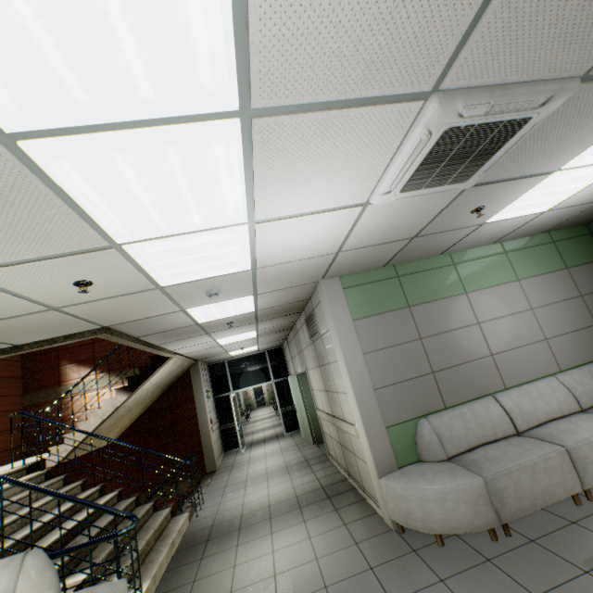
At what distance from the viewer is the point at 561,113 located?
2021 mm

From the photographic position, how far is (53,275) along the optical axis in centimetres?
234

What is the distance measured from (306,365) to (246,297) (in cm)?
372

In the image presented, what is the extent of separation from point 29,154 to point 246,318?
4.37 meters

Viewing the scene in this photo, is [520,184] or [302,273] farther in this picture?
[302,273]

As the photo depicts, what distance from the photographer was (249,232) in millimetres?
2506

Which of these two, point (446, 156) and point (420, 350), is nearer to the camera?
point (446, 156)

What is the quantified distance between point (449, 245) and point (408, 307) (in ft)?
3.58

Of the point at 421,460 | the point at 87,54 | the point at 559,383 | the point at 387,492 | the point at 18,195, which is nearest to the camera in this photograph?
the point at 87,54

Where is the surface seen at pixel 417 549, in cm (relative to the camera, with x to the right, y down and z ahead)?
(129, 270, 316)

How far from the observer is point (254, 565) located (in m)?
3.65

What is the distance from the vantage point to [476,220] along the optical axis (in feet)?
11.9

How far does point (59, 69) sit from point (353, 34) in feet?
3.59

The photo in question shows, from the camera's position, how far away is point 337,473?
5914 mm

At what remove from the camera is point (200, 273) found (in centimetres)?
304

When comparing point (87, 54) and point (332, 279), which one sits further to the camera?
point (332, 279)

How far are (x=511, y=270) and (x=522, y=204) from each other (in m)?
1.76

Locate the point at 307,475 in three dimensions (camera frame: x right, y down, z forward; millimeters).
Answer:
(225, 3793, 6273)

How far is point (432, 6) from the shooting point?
1.15 meters

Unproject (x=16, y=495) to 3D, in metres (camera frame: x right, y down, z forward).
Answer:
(-4.39, 3.11, 4.64)

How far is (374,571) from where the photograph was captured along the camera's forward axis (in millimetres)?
3018

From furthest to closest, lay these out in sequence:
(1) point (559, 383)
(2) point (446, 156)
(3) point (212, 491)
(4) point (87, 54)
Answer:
(3) point (212, 491), (1) point (559, 383), (2) point (446, 156), (4) point (87, 54)

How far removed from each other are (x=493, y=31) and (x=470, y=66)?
0.15 metres
